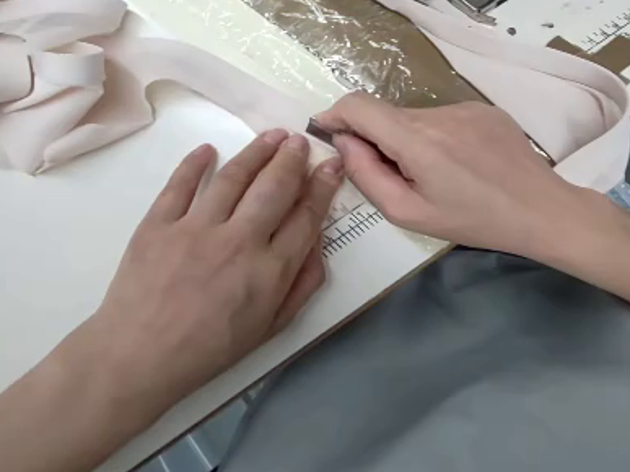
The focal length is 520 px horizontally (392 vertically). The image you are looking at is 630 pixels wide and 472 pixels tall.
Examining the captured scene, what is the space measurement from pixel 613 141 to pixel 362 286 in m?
0.16

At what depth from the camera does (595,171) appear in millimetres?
270

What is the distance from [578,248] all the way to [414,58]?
149 millimetres

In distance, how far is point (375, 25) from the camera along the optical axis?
0.27m

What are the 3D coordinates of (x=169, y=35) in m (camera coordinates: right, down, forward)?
(-0.086, -0.149, 0.269)

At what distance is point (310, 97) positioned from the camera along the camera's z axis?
27.7cm

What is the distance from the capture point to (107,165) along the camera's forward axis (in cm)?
28.3

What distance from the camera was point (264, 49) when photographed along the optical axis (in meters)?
0.27

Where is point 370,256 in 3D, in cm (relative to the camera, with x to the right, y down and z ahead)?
(2.8, 1.2, 28.9)

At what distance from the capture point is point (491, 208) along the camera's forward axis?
8.65 inches

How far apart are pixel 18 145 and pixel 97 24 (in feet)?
0.32

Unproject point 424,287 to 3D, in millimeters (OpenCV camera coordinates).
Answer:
(76, 43, 402)

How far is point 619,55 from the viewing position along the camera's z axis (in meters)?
0.27

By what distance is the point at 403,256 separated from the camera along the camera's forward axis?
290 mm

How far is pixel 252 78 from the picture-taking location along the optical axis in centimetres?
27.2
